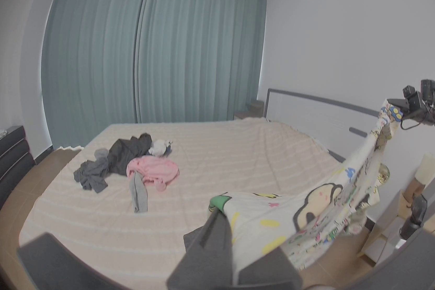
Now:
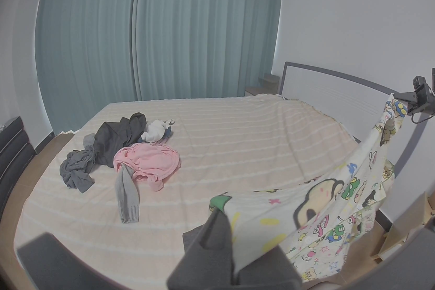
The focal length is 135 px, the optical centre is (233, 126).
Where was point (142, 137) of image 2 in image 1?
[149, 151]
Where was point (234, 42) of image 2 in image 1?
[223, 73]
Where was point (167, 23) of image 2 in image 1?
[165, 56]
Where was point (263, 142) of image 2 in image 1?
[245, 156]
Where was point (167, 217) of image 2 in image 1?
[170, 208]
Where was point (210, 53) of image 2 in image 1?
[202, 82]
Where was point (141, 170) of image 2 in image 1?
[148, 175]
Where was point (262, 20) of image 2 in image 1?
[247, 53]
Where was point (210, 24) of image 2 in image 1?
[202, 58]
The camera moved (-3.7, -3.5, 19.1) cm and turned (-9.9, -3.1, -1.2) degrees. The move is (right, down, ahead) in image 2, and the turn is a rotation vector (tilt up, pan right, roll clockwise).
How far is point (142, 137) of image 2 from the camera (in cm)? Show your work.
Match in image 1: (149, 151)
Lens distortion: too large to triangulate
Depth: about 49.9 cm
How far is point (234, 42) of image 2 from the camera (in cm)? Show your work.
Match in image 1: (223, 73)
Lens distortion: too large to triangulate
Depth: about 146.9 cm
